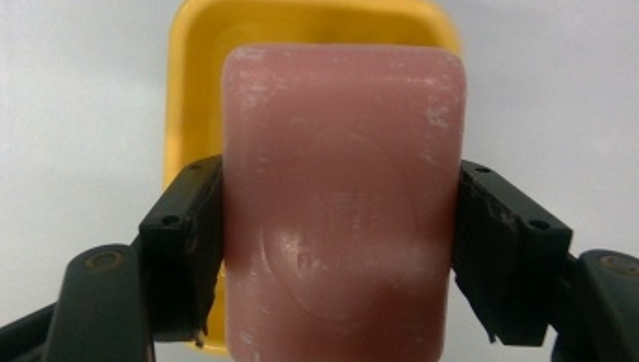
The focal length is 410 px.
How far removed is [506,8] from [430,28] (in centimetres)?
5.3

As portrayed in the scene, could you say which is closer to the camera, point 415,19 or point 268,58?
point 268,58

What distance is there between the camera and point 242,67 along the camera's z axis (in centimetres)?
7.8

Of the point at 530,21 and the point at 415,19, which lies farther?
the point at 530,21

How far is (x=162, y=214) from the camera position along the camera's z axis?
71 mm

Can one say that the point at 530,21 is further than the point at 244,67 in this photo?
Yes

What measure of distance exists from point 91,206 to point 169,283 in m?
0.128

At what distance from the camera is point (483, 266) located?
0.265 ft

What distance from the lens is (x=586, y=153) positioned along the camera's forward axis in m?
0.177

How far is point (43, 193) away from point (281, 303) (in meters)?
0.145

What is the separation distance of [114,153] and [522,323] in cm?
16.1

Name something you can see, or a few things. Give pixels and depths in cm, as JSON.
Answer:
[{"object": "pink soap bar", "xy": [344, 212], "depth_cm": 8.3}]

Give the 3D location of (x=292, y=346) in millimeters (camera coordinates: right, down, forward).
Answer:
(-6, 35, 86)

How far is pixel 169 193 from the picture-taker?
0.079m

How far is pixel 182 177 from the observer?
0.086 meters

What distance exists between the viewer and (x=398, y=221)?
0.084 metres

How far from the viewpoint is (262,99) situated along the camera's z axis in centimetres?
7.8

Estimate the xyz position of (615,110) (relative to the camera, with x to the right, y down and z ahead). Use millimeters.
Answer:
(122, -29, 174)
